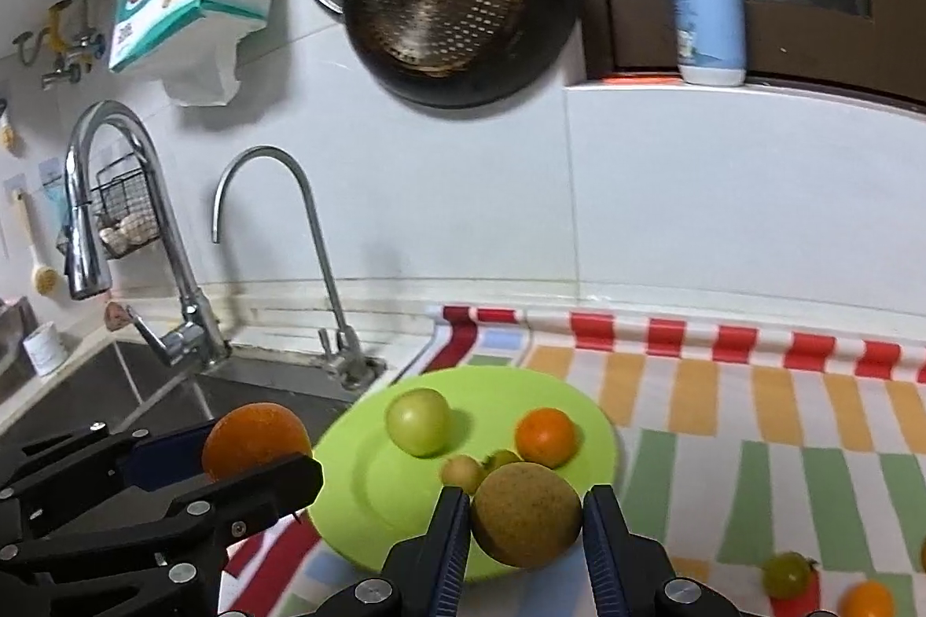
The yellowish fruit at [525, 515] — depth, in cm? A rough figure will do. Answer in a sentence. The yellowish fruit at [525, 515] has a depth from the camera of 11 centimeters.
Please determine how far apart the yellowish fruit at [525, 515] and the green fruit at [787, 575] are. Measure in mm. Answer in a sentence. Taking depth into account, the yellowish fruit at [525, 515] and the green fruit at [787, 575] are 191 millimeters apart.
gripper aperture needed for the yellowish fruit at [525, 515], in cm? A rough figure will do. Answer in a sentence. To fit around the yellowish fruit at [525, 515], the fingers should spread 3 centimeters.
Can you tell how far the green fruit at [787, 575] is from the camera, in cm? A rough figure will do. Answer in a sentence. The distance between the lens and the green fruit at [787, 575] is 22 centimeters.
